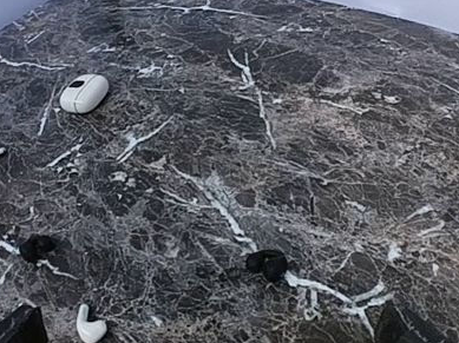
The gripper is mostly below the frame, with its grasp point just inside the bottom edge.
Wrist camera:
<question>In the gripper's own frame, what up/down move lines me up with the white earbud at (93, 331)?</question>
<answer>12.0 cm down</answer>
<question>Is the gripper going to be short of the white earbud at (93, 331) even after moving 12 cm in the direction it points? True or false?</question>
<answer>false</answer>
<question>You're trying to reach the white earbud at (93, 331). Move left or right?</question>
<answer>left</answer>
